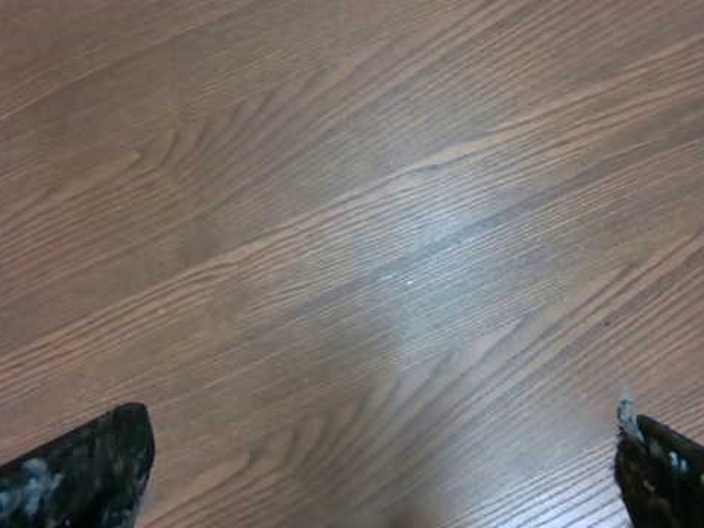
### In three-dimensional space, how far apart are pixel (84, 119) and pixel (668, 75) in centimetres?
About 54 centimetres apart.

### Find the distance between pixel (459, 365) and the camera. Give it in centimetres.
Its depth is about 40 centimetres.

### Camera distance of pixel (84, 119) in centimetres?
46 centimetres from the camera.

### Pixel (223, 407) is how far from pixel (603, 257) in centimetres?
Roughly 35 centimetres in a straight line.

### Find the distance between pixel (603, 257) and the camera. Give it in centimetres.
Somewhere near 40 centimetres.

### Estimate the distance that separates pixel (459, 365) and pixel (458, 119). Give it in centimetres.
Best guess: 22 centimetres.

